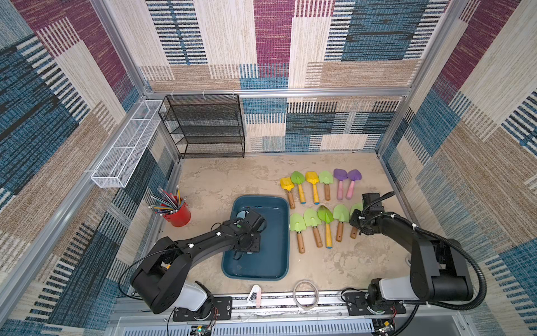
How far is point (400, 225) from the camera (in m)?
0.581
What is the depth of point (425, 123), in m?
0.900
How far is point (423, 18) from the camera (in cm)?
76.1
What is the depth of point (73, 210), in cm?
57.9
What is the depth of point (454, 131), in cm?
76.2
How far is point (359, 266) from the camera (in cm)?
84.2
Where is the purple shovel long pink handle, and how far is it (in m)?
(341, 175), 1.112 m
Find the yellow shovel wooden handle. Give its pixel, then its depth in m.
(287, 183), 1.072 m
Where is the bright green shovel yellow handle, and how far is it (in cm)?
(324, 213), 96.2 cm
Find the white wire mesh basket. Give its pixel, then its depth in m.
(118, 166), 0.726 m
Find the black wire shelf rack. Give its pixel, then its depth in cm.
(203, 126), 111.3 cm
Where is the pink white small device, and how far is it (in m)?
(254, 296), 0.763 m
